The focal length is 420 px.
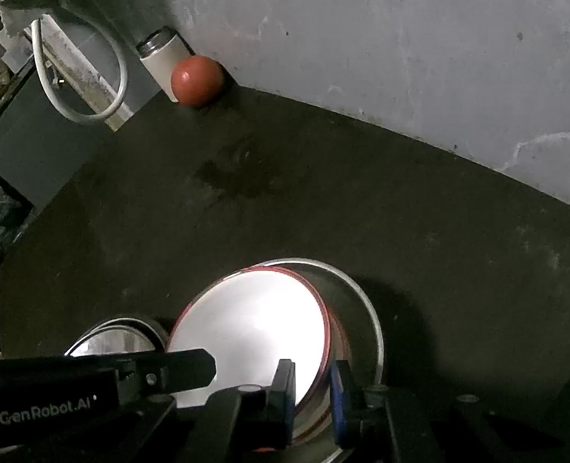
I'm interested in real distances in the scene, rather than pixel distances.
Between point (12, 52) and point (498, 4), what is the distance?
7.097 ft

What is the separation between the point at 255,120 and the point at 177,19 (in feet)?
0.711

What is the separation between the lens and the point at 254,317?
0.192 meters

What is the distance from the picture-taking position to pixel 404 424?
0.076 m

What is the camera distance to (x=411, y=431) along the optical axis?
73 millimetres

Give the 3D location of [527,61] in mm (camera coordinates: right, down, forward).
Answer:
(128, -96, 183)

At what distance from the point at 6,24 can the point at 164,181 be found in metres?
0.442

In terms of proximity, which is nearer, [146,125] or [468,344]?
[468,344]

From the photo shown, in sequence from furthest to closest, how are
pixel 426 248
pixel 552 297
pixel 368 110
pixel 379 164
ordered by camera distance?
1. pixel 368 110
2. pixel 379 164
3. pixel 426 248
4. pixel 552 297

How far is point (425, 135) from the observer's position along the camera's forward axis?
32.0 centimetres

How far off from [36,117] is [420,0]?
120.2 centimetres

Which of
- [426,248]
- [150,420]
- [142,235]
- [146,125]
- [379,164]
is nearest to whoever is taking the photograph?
[150,420]

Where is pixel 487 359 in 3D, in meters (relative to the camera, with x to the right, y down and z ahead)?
(0.110, 0.068, 0.198)

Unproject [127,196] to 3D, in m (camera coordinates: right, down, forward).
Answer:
(-0.198, -0.047, 0.496)

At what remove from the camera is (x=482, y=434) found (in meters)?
0.067

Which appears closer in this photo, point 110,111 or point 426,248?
point 426,248

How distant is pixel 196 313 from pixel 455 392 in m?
0.142

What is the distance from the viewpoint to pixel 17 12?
0.520 metres

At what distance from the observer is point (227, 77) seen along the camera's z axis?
556 mm

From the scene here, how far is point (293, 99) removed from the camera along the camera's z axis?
448 mm

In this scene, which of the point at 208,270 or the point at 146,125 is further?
the point at 146,125

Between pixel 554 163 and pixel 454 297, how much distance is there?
11.0cm

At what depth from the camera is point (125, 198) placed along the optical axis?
497mm
